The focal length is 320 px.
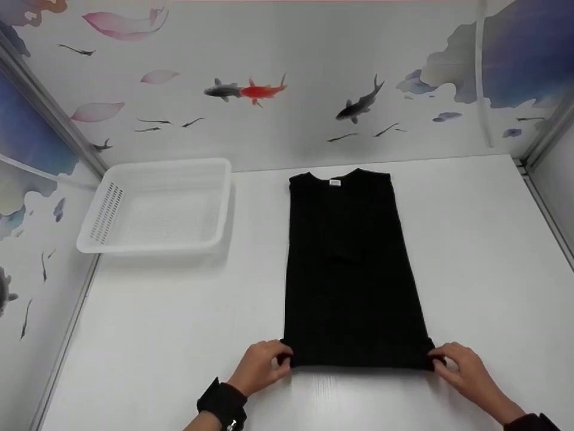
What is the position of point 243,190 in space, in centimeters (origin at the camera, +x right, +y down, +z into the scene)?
(-12.3, -7.2, 89.9)

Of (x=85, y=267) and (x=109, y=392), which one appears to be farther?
(x=85, y=267)

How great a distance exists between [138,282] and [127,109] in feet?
1.393

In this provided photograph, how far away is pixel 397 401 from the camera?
58.6 centimetres

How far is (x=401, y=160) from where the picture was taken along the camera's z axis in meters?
0.873

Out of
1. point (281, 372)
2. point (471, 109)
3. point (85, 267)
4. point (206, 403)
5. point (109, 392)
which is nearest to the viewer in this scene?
point (206, 403)

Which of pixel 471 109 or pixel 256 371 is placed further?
pixel 471 109

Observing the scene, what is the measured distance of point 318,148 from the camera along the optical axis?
0.865 metres

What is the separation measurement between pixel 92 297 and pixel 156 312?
17.7cm

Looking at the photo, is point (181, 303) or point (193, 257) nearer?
point (181, 303)

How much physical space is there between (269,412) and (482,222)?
63.6cm

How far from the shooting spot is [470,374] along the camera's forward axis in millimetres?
506

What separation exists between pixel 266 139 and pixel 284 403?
608 mm

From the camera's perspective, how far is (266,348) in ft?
1.790

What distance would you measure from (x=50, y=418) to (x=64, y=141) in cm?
61.5

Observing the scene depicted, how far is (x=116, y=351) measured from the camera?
2.249ft

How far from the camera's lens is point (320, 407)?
23.07 inches

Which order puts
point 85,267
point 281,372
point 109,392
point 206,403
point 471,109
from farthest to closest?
point 85,267, point 471,109, point 109,392, point 281,372, point 206,403

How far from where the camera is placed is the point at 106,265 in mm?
817

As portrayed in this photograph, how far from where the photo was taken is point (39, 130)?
0.719m

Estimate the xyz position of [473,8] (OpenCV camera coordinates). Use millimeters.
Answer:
(342, -382, 590)

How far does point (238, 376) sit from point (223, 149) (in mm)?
559

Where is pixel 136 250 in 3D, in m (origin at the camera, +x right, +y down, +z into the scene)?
(-0.400, 0.093, 0.836)
